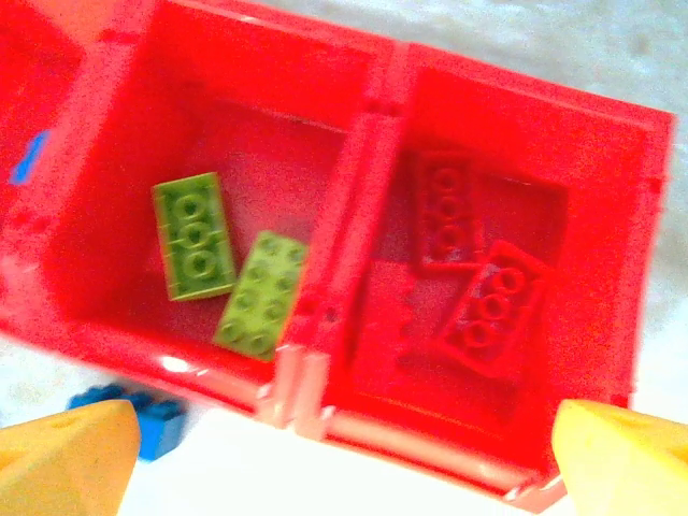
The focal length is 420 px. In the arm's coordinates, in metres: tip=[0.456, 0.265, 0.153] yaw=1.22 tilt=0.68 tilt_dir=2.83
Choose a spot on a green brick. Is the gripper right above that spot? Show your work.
Green brick: at (195, 239)
Spot straight below the gripper: (352, 391)
Offset right in the image ≈ -0.085 m
Offset up in the image ≈ 0.078 m
Image right, in the arm's axes = (cos(yaw), sin(yaw)) = (cos(1.22), sin(1.22)) = (0.344, 0.939)
Image up, in the arm's axes = (-sin(yaw), cos(yaw)) = (-0.939, 0.344)
Move = offset right × image right + offset up × image up = -0.085 × (0.344, 0.939) + 0.078 × (-0.939, 0.344) = (-0.102, -0.053) m
Goal = tip + move = (0.456, 0.265) + (-0.102, -0.053) = (0.354, 0.212) m
Length of the move = √((-0.102)² + (-0.053)²) = 0.115 m
Lined up (within 0.02 m)? 0.115 ≥ 0.02, so no
